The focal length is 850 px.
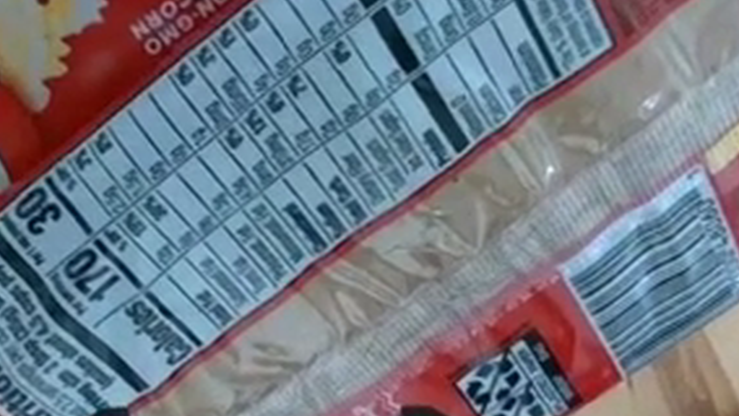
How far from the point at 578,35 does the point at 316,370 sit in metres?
0.066

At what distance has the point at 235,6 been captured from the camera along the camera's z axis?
119 millimetres

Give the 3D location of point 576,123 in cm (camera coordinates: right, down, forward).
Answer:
(3.1, -1.3, 14.1)

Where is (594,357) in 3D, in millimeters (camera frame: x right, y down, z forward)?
(40, 28, 165)

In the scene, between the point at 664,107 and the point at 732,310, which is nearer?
the point at 664,107

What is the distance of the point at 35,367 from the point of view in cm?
12.5

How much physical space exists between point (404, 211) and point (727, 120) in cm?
5.6

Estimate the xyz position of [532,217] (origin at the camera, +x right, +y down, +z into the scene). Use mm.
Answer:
(25, 2, 146)

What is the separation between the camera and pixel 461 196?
13.9 cm

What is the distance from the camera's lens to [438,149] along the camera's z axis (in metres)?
0.134

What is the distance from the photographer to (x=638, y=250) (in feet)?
0.516

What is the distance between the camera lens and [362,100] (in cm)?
12.6

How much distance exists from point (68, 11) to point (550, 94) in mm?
72

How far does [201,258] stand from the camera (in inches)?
5.07

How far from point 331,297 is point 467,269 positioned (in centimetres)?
2.3

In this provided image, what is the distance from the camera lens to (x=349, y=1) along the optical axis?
0.120 metres

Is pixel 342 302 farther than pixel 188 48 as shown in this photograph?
Yes

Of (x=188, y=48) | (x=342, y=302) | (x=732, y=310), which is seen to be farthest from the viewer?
(x=732, y=310)

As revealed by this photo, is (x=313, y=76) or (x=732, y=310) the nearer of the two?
(x=313, y=76)

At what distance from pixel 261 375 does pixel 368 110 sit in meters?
0.048

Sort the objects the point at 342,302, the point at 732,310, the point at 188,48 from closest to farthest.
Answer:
the point at 188,48
the point at 342,302
the point at 732,310

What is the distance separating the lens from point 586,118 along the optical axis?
0.463 feet

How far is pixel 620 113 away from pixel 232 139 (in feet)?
0.200
